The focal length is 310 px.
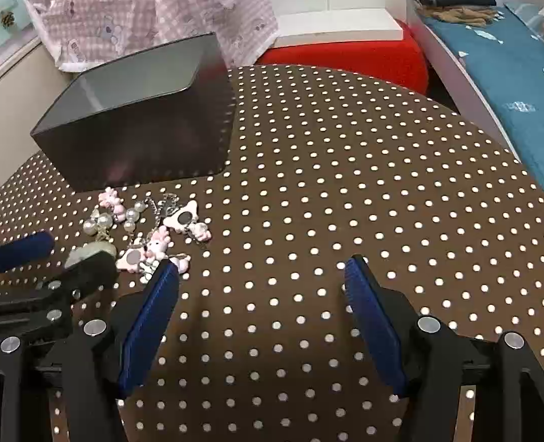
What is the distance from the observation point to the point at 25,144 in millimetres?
667

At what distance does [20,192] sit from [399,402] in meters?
0.372

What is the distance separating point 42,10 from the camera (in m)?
0.588

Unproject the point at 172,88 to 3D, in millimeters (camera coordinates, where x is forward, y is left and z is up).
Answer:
(161, 57, 75)

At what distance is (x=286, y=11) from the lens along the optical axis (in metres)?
1.226

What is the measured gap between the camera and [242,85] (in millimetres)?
279

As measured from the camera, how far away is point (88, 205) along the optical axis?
221 millimetres

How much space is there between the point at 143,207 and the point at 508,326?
233 mm

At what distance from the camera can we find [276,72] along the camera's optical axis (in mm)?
281

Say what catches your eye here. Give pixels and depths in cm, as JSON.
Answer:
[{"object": "round brown dotted table", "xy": [364, 181], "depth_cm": 18.7}, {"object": "tin", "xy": [143, 128], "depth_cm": 17.8}, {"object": "red stool", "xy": [355, 55], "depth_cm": 105.3}]

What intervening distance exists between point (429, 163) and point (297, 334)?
0.446 feet

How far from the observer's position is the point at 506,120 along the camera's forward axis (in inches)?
23.00

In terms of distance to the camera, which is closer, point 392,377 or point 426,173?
point 392,377

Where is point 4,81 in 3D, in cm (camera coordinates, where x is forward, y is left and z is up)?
(54.8, 72.9, 35.6)

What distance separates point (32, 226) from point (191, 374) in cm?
20.4

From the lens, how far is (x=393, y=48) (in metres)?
1.008

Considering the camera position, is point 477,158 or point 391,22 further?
point 391,22

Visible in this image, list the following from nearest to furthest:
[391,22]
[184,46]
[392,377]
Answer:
[392,377], [184,46], [391,22]
